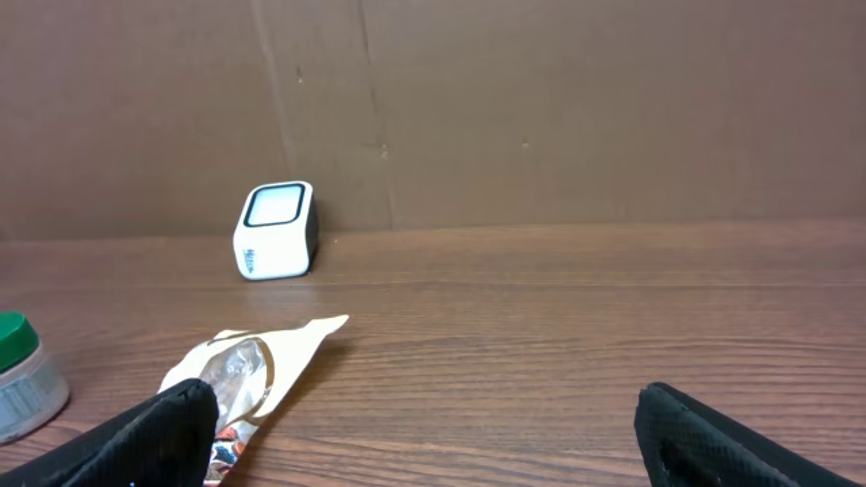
Input: Suppose each object is pasted where the other one was. Is the packet at pixel (251, 363) now to the right or left of the jar at pixel (34, 390)?
Output: left
Input: To put a marker next to the jar at pixel (34, 390) on the side nearest the packet at pixel (251, 363), should it go on the left or right of the jar at pixel (34, 390) in the photo?
Output: right
